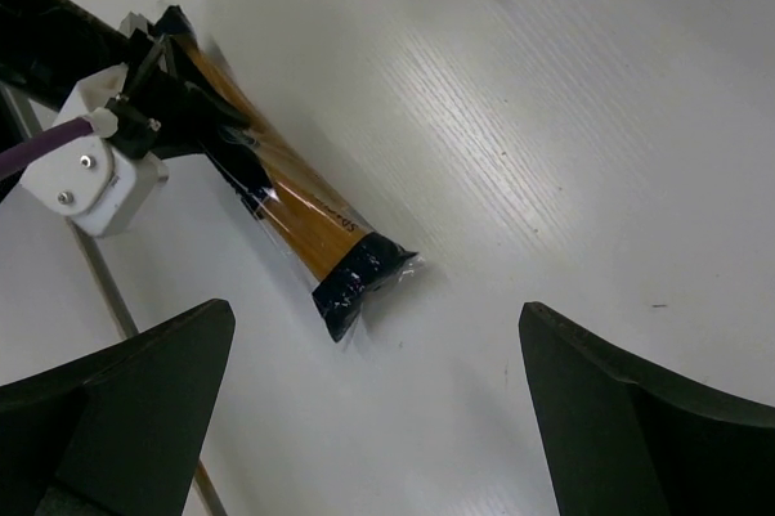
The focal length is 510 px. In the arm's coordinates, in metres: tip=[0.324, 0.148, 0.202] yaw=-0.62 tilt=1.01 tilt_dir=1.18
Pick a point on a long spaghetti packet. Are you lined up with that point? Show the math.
Long spaghetti packet: at (349, 258)
Spot straight below the gripper: (487, 303)
Gap right in the image ≈ -0.076 m
Gap up in the image ≈ 0.028 m
Image right, in the arm's axes = (cos(yaw), sin(yaw)) = (cos(-0.62), sin(-0.62)) = (0.814, -0.581)
Image up, in the arm's axes = (-sin(yaw), cos(yaw)) = (0.581, 0.814)
Move = gap right × image right + gap up × image up = -0.076 × (0.814, -0.581) + 0.028 × (0.581, 0.814) = (-0.046, 0.067) m
Target = tip + move = (0.324, 0.148) + (-0.046, 0.067) = (0.278, 0.215) m
Distance to move = √((-0.046)² + 0.067²) = 0.081 m
Lined up (within 0.02 m)? 0.081 ≥ 0.02, so no
